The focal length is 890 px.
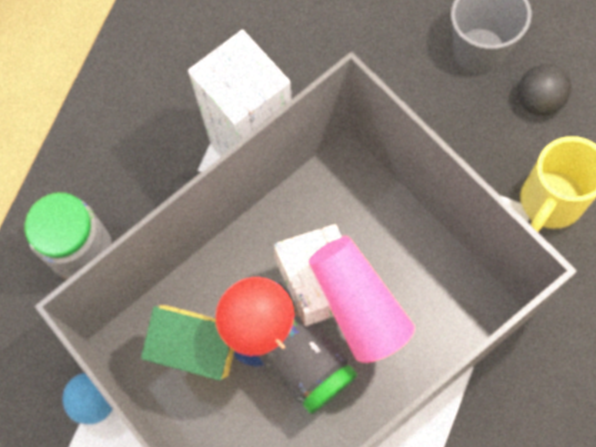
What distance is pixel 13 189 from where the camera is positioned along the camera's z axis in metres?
1.818

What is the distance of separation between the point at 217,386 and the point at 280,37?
0.435m

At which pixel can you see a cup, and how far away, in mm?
[359,300], 840 mm

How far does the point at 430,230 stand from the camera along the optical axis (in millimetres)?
1016

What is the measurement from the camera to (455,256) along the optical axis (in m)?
1.005

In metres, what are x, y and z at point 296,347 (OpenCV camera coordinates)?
(-0.001, 0.125, 0.890)

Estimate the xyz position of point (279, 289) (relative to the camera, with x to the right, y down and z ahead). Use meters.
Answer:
(-0.018, 0.062, 0.843)

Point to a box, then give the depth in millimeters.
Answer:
(237, 90), 871 millimeters

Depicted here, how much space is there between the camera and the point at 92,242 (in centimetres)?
94.2

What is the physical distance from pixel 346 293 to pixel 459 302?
19.9cm

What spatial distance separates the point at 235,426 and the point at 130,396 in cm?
12.1

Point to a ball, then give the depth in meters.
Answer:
(85, 402), 0.912 meters

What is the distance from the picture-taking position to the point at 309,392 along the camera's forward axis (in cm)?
88.7

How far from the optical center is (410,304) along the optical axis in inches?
38.94

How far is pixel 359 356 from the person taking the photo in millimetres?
866

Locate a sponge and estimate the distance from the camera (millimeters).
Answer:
[186,343], 882 millimeters

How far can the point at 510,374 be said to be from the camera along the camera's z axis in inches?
37.96
